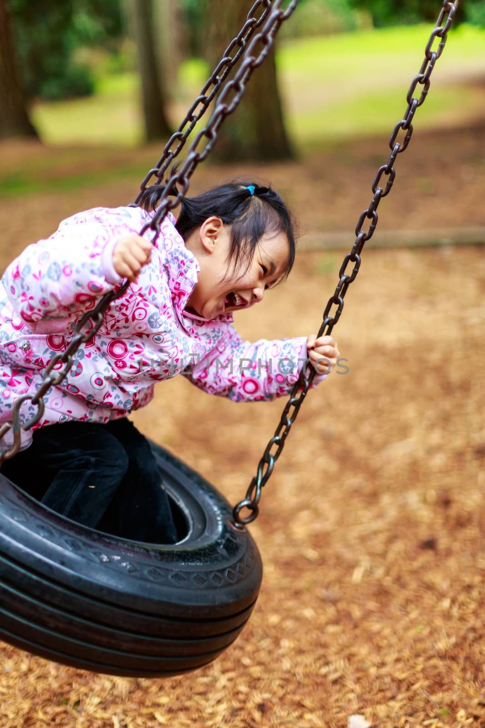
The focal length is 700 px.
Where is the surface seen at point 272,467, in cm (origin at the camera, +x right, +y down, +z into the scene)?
(8, 28, 187)

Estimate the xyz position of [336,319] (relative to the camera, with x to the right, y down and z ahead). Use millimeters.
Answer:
(254, -120, 1885)

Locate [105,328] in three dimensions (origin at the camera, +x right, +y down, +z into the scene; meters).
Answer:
(-0.35, -0.09, 1.79)

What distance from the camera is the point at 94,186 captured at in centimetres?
780

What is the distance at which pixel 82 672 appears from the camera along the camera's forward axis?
7.68 feet

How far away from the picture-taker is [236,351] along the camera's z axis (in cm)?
214

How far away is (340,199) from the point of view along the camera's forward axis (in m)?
6.97

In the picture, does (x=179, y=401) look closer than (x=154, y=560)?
No

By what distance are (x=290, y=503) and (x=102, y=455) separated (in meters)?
1.82

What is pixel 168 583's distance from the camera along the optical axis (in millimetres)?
1649

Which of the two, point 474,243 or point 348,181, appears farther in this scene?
point 348,181

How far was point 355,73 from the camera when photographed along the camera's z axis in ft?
65.3

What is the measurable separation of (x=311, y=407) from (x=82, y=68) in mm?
20346

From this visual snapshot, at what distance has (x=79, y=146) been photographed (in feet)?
36.0

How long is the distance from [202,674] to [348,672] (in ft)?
1.67

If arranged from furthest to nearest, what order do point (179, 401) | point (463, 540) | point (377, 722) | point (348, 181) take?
point (348, 181), point (179, 401), point (463, 540), point (377, 722)

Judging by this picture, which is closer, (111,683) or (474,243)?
(111,683)

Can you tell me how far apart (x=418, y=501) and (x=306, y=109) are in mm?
13508

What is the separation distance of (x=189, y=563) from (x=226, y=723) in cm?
75

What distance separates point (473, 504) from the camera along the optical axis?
329cm

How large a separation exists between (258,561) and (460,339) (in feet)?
9.71

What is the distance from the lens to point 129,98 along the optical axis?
21.4 metres

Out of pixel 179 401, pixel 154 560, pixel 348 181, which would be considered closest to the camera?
pixel 154 560
